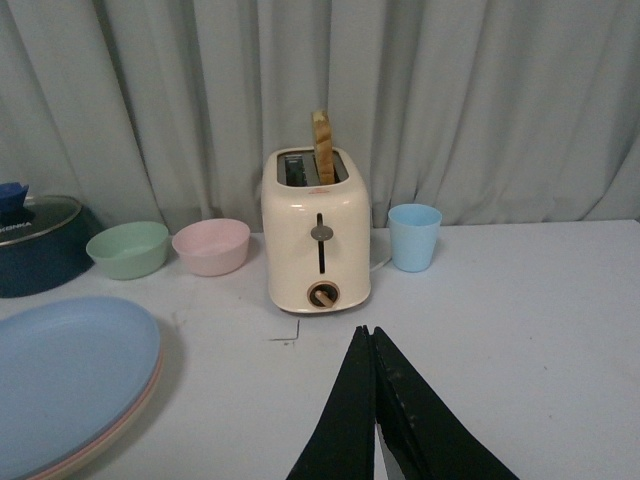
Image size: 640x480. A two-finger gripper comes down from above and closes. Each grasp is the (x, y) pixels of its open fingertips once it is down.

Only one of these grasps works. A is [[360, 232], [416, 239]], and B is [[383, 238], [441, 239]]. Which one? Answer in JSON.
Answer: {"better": "B", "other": "slips"}

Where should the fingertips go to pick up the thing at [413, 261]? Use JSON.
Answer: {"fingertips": [[383, 238], [442, 244]]}

